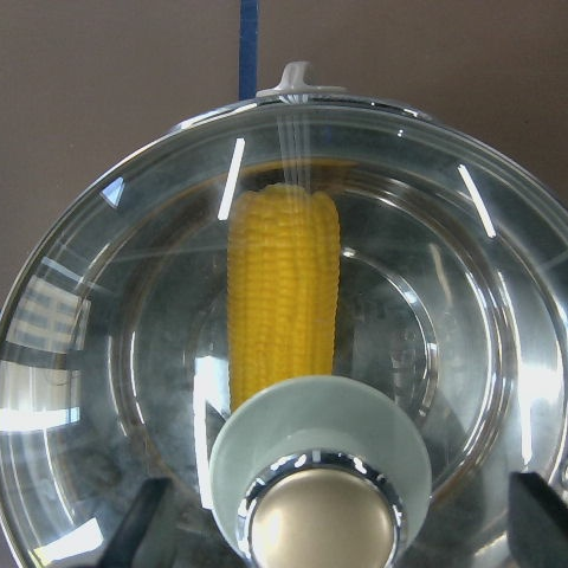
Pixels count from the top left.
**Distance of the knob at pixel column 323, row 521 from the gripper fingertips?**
19 millimetres

